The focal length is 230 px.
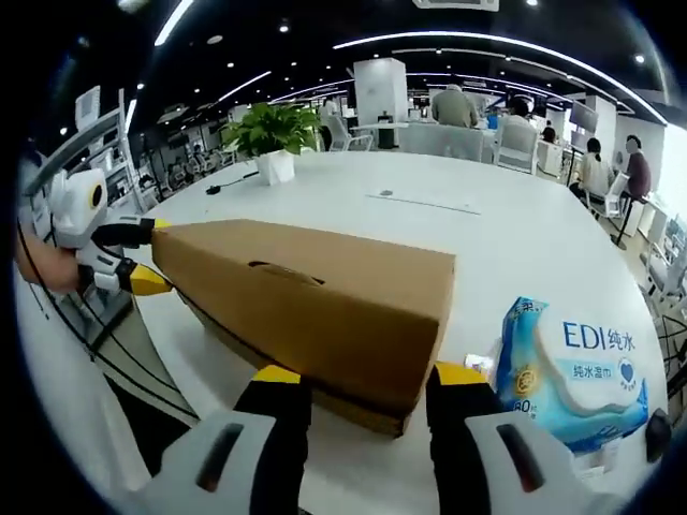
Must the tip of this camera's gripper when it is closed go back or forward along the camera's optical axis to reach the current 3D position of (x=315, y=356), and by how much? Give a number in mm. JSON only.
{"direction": "back", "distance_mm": 46}

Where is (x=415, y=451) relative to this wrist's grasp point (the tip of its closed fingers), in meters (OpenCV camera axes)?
(0.035, 0.106, 0.013)

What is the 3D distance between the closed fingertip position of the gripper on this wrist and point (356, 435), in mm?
104

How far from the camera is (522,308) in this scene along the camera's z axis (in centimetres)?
12.4

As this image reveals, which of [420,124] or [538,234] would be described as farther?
[420,124]

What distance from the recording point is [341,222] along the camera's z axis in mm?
470

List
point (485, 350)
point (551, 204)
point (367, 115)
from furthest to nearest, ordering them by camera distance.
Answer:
point (367, 115)
point (551, 204)
point (485, 350)

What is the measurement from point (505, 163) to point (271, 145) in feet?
7.34

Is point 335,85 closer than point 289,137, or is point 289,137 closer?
point 289,137

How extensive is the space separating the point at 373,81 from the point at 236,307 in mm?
5922

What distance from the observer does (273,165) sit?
0.73 m

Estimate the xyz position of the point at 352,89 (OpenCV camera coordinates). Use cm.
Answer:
(-24.9, -469.6, 480.0)

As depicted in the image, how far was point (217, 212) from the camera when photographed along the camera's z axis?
641mm

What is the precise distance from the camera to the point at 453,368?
91 mm

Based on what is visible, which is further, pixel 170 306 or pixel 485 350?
pixel 170 306

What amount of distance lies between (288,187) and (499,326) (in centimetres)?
74.1

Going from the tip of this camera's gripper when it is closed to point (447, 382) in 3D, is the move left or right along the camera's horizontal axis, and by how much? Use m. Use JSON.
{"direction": "right", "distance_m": 0.025}

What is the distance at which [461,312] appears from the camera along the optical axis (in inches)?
10.19

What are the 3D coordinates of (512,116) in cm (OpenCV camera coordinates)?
(156.6, -152.8, 158.8)

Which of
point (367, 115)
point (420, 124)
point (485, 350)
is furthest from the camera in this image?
point (367, 115)

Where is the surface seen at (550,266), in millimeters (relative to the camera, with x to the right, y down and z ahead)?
(337, 6, 303)

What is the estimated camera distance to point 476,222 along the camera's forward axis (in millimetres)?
432

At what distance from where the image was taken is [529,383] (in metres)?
0.08

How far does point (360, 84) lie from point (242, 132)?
5344 mm

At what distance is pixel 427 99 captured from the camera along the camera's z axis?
4753 mm

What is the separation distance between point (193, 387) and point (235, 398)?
68 mm
